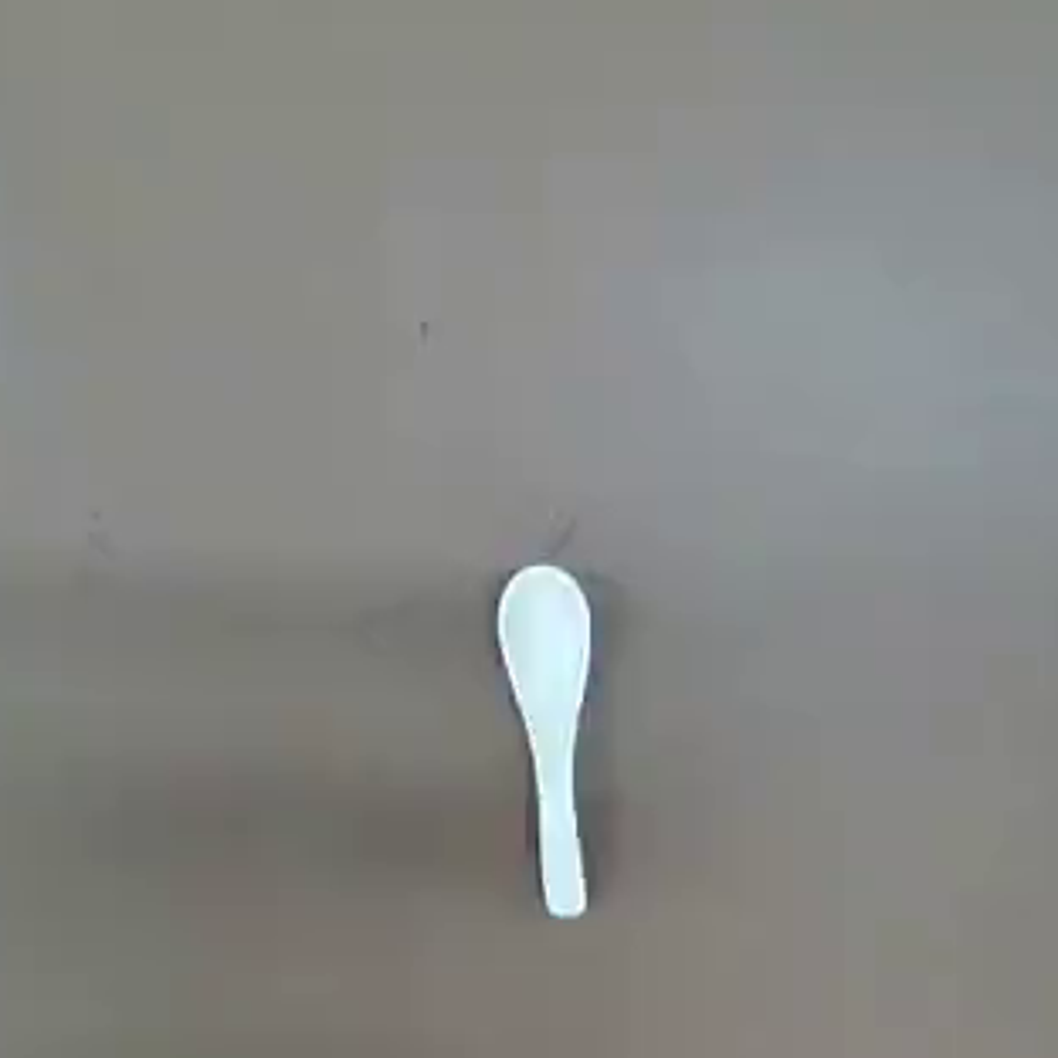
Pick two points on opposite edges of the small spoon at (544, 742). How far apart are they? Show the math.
Actual size ≈ 14.0 cm
Opposite edges: (544, 567), (544, 900)
Apparent size = 900 − 567 = 333 px
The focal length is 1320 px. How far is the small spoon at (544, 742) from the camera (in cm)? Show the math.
Depth = focal length × actual size / apparent size = 1320 × 14.0 / 333 = 55.5 cm
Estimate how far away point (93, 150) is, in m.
0.510
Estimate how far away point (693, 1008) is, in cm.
55.3
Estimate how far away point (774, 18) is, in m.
0.495
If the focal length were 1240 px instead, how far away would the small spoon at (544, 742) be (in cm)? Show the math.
Depth = focal length × actual size / apparent size = 1240 × 14.0 / 333 = 52.1 cm
